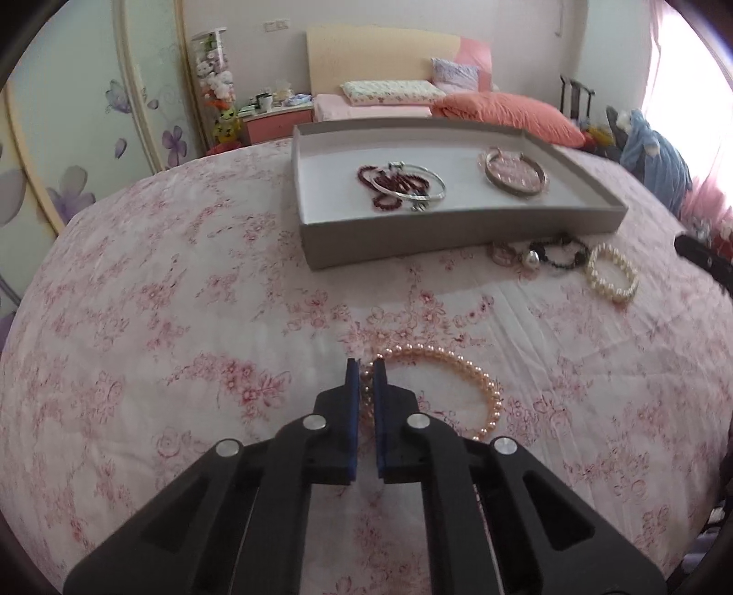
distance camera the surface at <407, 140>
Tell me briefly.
Depth: 304 millimetres.
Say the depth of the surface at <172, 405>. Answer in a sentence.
Its depth is about 114 millimetres.
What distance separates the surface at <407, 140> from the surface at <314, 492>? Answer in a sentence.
I'd say 352 millimetres.
